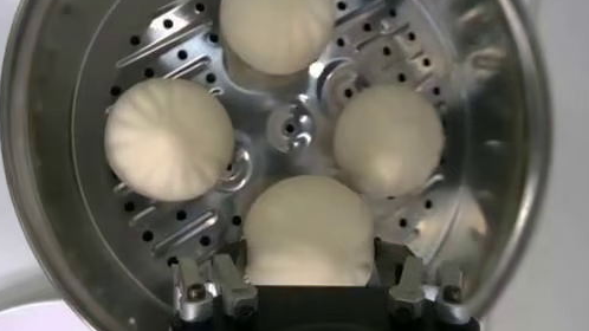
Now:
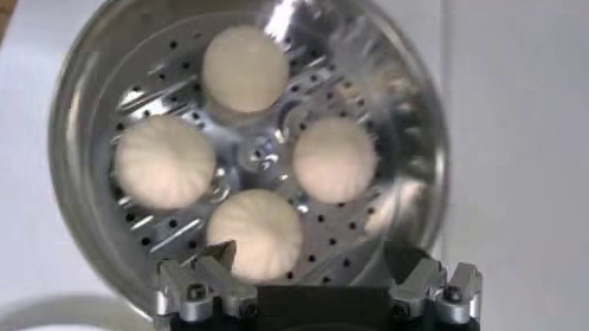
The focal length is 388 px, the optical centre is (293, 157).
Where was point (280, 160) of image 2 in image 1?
[318, 137]
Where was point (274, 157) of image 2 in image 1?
[309, 136]
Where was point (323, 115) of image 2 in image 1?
[376, 78]
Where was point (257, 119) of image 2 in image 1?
[290, 82]
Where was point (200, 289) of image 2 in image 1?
on the gripper
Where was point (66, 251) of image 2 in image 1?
hidden
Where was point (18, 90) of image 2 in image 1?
hidden
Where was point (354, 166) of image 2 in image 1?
[415, 154]
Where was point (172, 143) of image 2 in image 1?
[174, 121]
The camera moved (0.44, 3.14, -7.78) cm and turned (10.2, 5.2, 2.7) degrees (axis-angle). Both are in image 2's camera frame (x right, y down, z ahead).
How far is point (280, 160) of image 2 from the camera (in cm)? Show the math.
In image 1: (318, 137)
Lens distortion: small
Corrected for the turn = (318, 137) rotated by (-10.2, -5.2, -2.7) degrees = (283, 206)
Parallax in y = 206 - 160 = 46 px
Pixels from centre = 206 - 157 = 49 px
Depth = (focal length * move down - pixels from centre * move ahead) / parallax = (388 * 3.14 - 49 * (-7.78)) / 46 = (1218.32 - (-381.22)) / 46 = 1599.54 / 46 = 34.8 cm
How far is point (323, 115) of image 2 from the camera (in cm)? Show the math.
In image 1: (376, 78)
Lens distortion: small
Corrected for the turn = (376, 78) rotated by (-10.2, -5.2, -2.7) degrees = (336, 146)
Parallax in y = 146 - 115 = 31 px
Pixels from centre = 146 - 157 = -11 px
Depth = (focal length * move down - pixels from centre * move ahead) / parallax = (388 * 3.14 - (-11) * (-7.78)) / 31 = (1218.32 - 85.58) / 31 = 1132.74 / 31 = 36.5 cm
